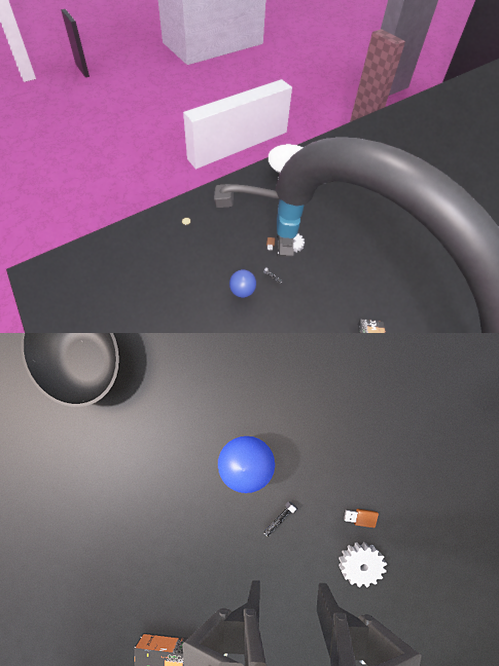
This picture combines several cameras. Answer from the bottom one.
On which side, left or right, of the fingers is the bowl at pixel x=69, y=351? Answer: left
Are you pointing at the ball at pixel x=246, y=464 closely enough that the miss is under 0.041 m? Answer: no
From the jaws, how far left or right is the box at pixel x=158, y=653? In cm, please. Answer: left: 14.6 cm
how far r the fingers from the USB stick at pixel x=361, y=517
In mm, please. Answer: around 139 mm
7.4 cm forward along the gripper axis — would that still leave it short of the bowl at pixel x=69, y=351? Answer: yes
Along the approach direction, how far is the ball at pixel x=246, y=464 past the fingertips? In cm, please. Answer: around 6.1 cm
